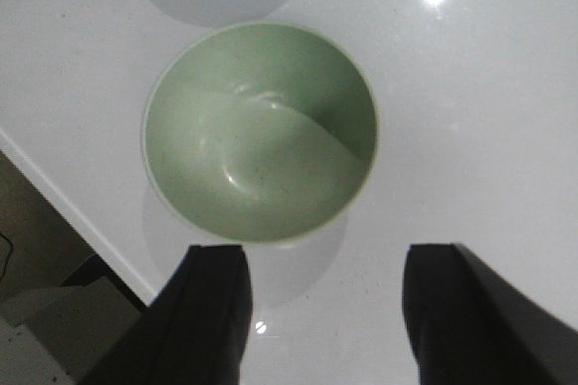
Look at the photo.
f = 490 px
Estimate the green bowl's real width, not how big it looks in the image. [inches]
Side to side, the width of the green bowl is about 5.1 inches.
